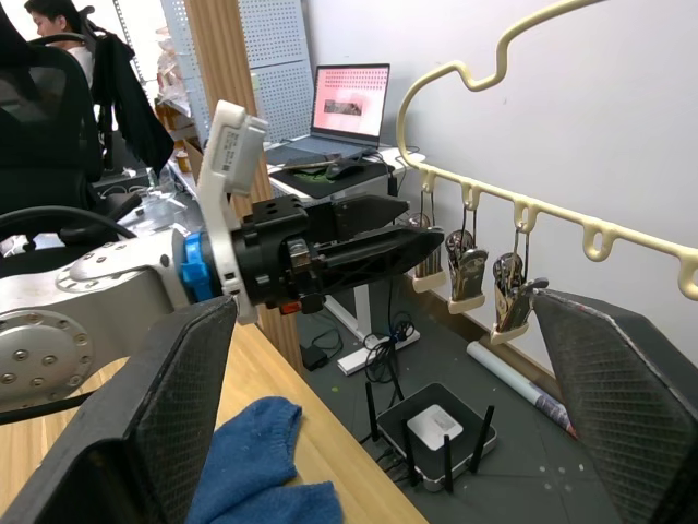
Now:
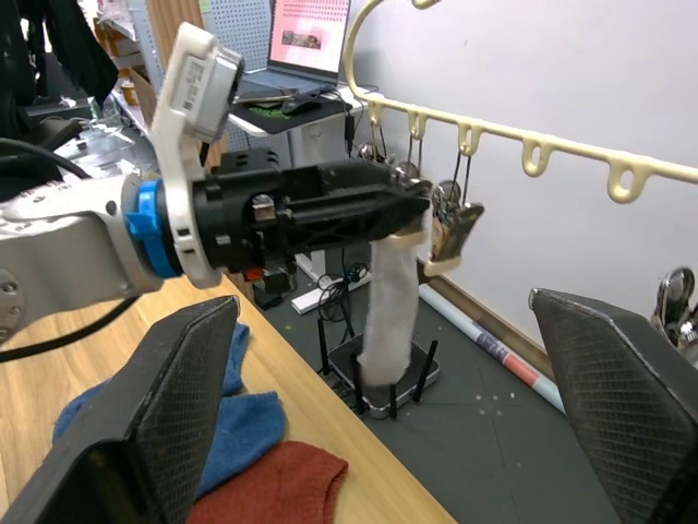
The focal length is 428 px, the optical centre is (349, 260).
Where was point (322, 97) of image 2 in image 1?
[364, 160]
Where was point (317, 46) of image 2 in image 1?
[358, 112]
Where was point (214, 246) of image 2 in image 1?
moved
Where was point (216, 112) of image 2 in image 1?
moved
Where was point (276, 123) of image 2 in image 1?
[321, 188]
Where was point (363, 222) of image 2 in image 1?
moved
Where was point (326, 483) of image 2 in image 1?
out of view
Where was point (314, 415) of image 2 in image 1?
[373, 509]
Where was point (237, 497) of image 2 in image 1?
out of view
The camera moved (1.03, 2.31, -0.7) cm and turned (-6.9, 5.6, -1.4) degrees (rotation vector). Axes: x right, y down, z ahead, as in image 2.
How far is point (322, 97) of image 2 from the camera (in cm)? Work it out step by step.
In image 1: (364, 160)
Lens distortion: small
Without the rotation = (364, 160) rotated by (6.9, -5.6, 1.4) degrees = (325, 104)
Disparity in y = 104 - 97 = 7 px, too small to triangulate
Depth by eye ≈ 116.2 cm
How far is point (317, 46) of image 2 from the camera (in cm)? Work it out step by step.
In image 1: (358, 112)
Lens distortion: small
Without the rotation = (358, 112) rotated by (6.9, -5.6, 1.4) degrees = (320, 51)
Disparity in y = 51 - 46 = 5 px, too small to triangulate
Depth by eye ≈ 127.9 cm
